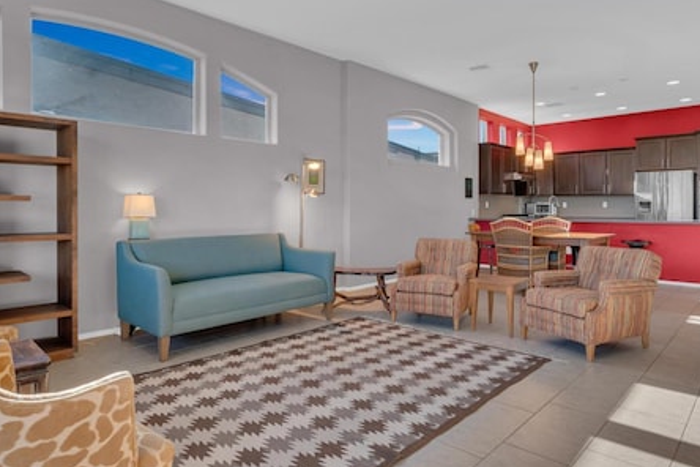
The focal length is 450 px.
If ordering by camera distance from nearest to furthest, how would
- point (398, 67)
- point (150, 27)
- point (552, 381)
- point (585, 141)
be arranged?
point (552, 381)
point (150, 27)
point (398, 67)
point (585, 141)

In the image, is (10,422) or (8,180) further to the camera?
(8,180)

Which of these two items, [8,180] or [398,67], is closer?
[8,180]

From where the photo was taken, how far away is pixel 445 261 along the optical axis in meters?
4.77

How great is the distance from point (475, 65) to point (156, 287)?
4.99 m

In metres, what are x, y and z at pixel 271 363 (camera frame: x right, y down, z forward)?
(-0.57, 0.95, 3.41)

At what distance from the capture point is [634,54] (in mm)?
5606

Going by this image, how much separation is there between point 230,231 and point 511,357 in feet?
10.1

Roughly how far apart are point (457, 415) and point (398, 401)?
1.19ft

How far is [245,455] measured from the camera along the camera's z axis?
2.21 m

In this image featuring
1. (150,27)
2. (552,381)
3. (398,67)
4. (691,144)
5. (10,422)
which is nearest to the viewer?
(10,422)

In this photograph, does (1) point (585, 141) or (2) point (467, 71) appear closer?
(2) point (467, 71)

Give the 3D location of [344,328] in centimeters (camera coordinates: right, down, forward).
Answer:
(-5, 89, 437)

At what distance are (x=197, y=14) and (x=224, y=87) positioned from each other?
0.77 m

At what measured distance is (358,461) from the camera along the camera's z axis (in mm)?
2160

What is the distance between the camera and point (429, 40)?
5.22 meters

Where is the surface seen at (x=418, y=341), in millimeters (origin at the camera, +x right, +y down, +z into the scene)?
(591, 919, 3978)

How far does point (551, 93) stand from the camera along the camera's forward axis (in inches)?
298

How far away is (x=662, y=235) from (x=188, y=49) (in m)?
7.00

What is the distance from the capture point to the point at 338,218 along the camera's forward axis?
617 centimetres

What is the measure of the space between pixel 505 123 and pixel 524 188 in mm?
1499

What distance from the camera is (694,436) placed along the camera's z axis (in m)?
2.39

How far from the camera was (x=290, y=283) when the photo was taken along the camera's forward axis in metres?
4.33
